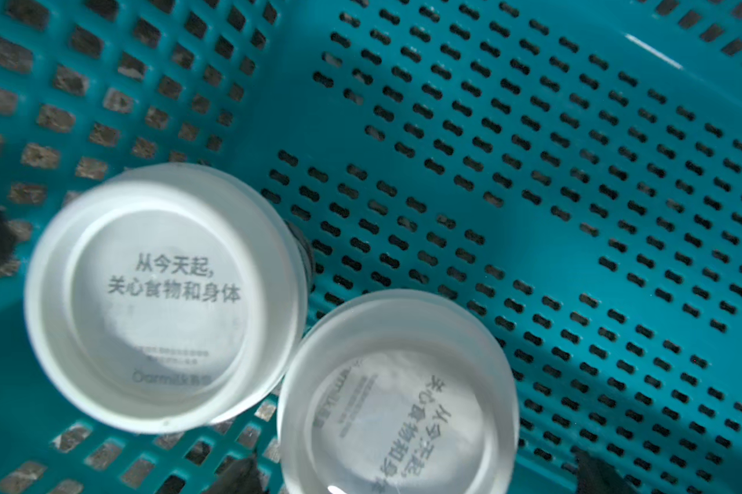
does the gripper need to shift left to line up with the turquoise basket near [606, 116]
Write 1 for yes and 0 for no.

0

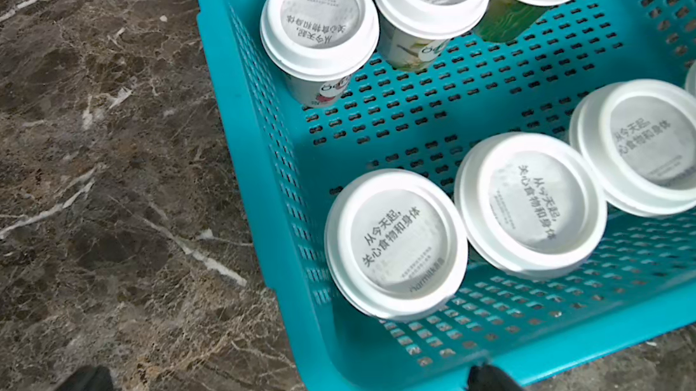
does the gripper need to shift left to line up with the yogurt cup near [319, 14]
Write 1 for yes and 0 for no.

0

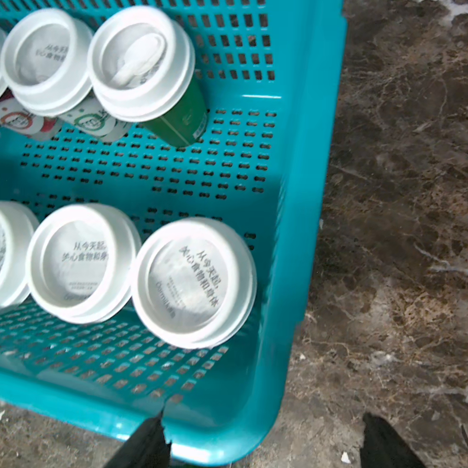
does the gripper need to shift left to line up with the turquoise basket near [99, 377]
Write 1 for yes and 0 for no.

1

